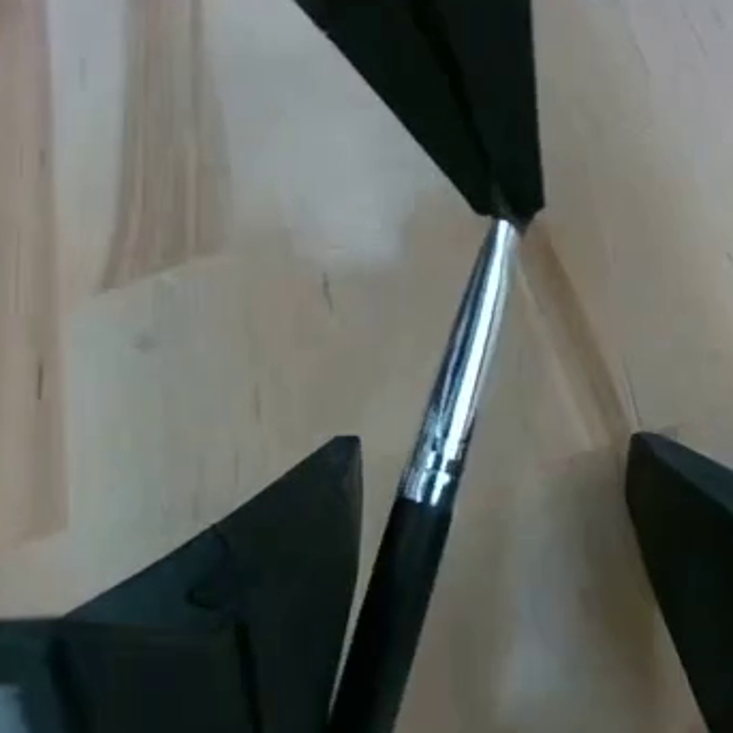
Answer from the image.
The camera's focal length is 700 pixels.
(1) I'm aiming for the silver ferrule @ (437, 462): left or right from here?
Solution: left
